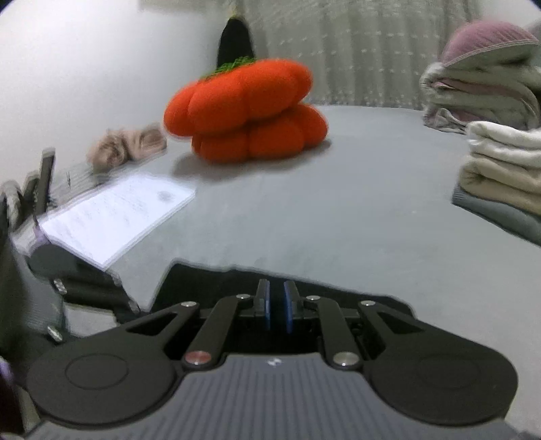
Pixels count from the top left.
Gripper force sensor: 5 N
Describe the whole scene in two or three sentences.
A black gripper reaches in from the bottom of the view over a pale grey surface, with a dark, crumpled item just beyond it. Farther back are a puffy orange object, a white sheet at the left and stacks of folded fabric at the right. A wall and a pale patterned panel are in the background.
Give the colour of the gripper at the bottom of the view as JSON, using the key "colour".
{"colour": "black"}
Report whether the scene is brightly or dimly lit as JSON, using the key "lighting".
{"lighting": "bright"}
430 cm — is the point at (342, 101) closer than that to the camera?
yes
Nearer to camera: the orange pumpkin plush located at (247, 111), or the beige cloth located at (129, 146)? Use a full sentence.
The orange pumpkin plush located at (247, 111) and the beige cloth located at (129, 146) differ in depth, and the closer of them is the orange pumpkin plush.
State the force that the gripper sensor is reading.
The gripper force sensor reads 5 N.
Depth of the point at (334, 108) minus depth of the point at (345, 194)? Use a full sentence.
How much farther the point at (334, 108) is than the point at (345, 194) from the camera: 82.0 cm.
